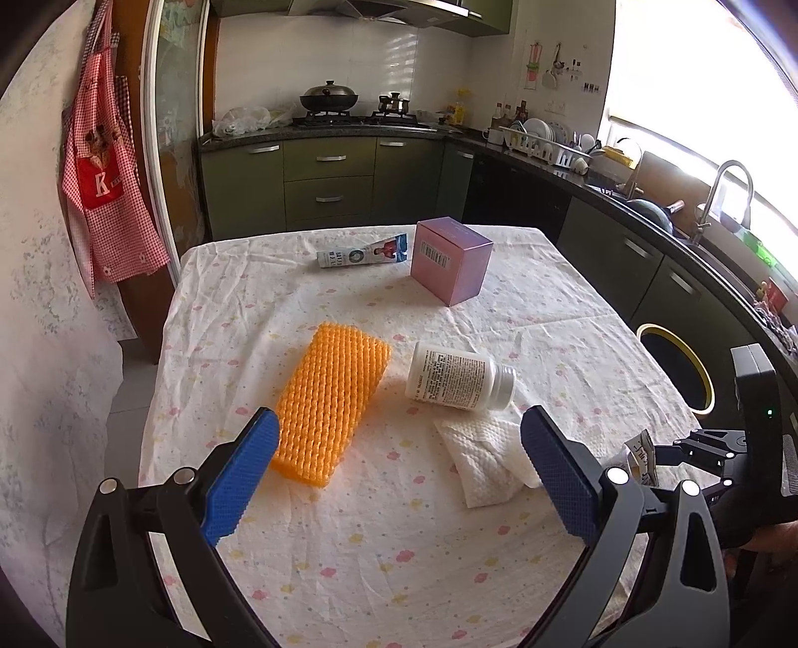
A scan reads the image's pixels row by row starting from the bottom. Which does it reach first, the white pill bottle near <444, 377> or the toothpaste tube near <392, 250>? The white pill bottle.
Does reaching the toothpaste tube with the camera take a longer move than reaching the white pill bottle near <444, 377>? Yes.
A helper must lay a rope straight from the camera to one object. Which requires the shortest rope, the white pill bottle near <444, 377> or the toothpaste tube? The white pill bottle.
